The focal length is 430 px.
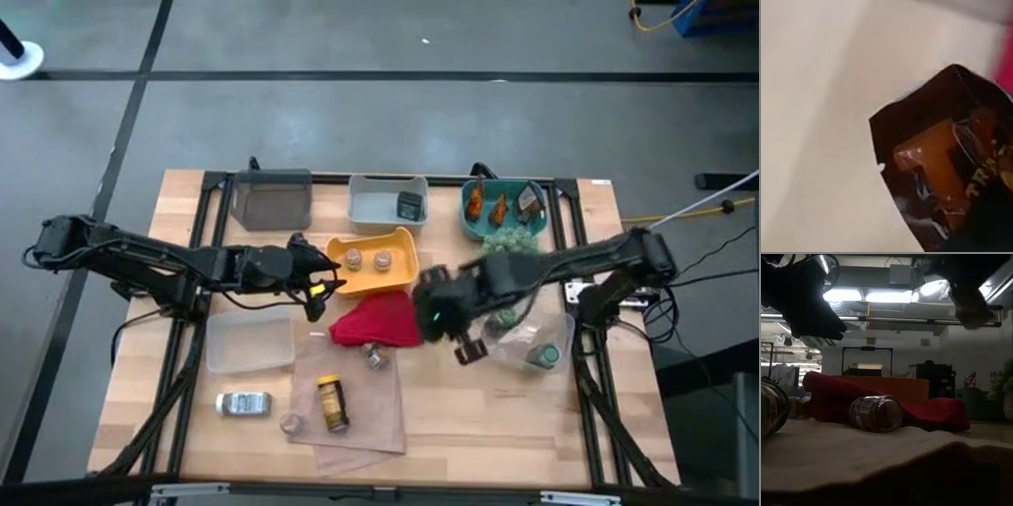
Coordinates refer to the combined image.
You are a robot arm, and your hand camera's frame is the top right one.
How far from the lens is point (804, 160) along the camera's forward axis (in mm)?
281

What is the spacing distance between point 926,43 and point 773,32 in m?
0.093

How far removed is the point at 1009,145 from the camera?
99 mm

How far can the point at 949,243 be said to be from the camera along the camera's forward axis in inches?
2.72

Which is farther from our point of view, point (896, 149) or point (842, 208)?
point (842, 208)

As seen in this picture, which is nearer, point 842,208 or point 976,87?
point 976,87

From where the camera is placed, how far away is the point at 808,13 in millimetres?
271

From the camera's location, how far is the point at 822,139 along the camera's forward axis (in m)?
0.278

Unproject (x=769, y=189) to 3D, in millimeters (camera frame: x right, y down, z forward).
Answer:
(-71, 40, 286)

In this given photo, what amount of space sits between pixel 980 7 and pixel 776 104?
139 mm

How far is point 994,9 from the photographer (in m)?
0.252

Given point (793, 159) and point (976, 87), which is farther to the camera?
point (793, 159)

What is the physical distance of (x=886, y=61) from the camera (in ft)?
0.880

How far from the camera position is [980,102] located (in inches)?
4.32

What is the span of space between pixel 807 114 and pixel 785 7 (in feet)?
0.217

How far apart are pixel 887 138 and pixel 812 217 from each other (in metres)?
0.171

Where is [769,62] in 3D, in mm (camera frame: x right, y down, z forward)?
(-69, -39, 277)
